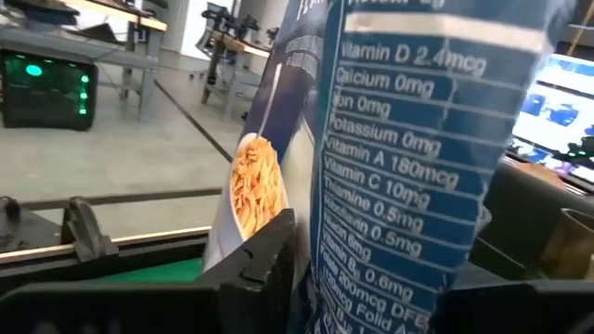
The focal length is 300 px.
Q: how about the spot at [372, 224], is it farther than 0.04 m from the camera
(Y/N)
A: Y
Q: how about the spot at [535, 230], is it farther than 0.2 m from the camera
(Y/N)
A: Y
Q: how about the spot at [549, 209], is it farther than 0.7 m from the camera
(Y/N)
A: N
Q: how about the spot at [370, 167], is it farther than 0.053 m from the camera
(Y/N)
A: Y
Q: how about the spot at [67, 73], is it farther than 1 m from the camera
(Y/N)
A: Y
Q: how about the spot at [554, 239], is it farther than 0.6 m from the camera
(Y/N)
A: N
